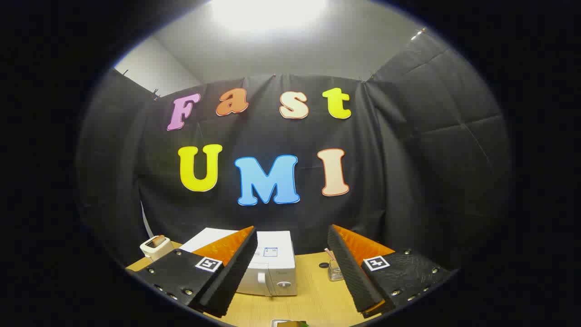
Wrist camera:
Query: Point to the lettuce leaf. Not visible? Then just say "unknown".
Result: unknown
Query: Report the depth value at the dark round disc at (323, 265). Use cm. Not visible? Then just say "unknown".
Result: In camera coordinates, the dark round disc at (323, 265) has a depth of 60 centimeters.
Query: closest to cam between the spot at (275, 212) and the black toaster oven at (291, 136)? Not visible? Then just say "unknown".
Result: unknown
